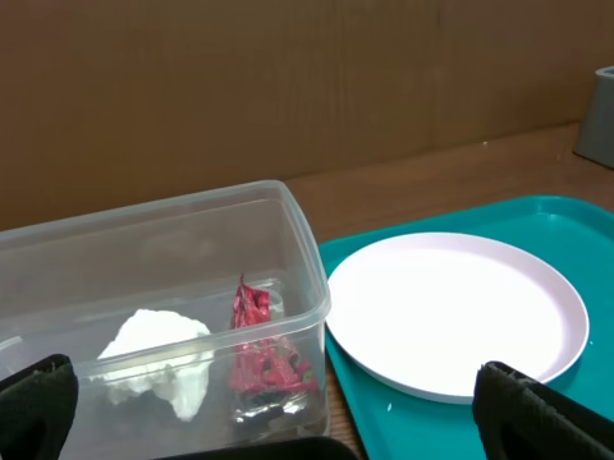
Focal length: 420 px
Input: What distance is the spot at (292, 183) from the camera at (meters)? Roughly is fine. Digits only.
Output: 0.61
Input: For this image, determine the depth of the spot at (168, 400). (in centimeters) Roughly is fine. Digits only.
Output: 22
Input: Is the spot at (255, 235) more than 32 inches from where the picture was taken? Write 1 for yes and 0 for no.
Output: 0
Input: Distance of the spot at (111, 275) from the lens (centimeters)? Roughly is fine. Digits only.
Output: 36
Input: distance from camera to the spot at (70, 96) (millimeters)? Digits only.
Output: 511
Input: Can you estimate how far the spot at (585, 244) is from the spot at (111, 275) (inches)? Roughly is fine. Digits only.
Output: 17
